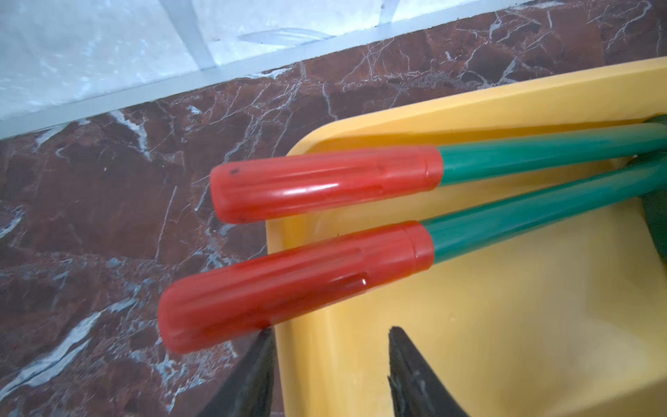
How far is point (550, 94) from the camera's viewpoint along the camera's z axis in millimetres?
145

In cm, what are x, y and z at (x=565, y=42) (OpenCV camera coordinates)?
(24.3, -16.0, 24.3)

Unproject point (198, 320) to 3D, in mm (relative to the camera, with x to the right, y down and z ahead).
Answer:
(-47, 37, 83)

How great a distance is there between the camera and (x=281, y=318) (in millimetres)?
93

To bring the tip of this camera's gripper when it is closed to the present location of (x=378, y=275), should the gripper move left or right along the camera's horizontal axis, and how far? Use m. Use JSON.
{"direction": "right", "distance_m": 0.020}

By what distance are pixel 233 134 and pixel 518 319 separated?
0.884ft

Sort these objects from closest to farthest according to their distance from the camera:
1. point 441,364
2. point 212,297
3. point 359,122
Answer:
point 212,297, point 359,122, point 441,364

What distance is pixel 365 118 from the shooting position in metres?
0.14

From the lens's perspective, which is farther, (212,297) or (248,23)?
(248,23)

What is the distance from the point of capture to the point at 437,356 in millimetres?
165

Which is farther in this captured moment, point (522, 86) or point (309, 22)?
point (309, 22)

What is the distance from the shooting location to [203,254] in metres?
0.19

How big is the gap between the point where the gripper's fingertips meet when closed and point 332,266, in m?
0.03

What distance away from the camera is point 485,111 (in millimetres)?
145

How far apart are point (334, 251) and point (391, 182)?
0.04m

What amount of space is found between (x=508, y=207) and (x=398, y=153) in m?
0.07

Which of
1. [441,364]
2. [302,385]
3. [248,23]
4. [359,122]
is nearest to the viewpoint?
[302,385]

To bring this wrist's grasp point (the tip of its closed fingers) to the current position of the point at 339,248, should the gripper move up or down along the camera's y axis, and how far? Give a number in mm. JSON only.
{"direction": "up", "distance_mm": 33}

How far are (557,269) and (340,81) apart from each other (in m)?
0.24

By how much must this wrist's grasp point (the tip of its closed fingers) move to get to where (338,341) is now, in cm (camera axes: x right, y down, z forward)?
(0.4, 3.7, 6.8)

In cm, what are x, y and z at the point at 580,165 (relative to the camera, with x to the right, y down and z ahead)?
(20.0, -3.2, 18.8)

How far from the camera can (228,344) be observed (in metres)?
0.17

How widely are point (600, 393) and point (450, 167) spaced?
0.623 ft

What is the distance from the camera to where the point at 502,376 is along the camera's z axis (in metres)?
0.16

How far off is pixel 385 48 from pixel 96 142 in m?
0.29

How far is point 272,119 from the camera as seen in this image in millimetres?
218
